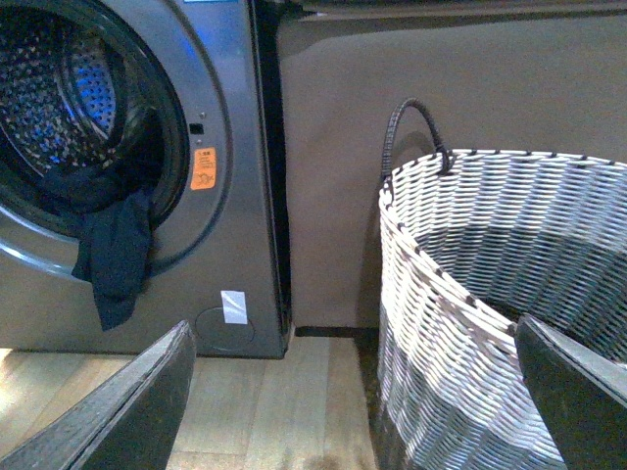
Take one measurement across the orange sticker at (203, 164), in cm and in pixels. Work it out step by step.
True size ~ 5.7 cm
Endpoints: (203, 149), (203, 188)
Apparent size = 188 - 149 = 39 px
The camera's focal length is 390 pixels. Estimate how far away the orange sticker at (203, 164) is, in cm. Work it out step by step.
Depth = focal length * true size / apparent size = 390 * 5.7 / 39 = 57.0 cm
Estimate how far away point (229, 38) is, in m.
0.46
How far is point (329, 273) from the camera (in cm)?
65.8
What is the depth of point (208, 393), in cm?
71.0
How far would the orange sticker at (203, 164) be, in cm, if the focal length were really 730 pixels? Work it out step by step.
Depth = focal length * true size / apparent size = 730 * 5.7 / 39 = 106.7 cm
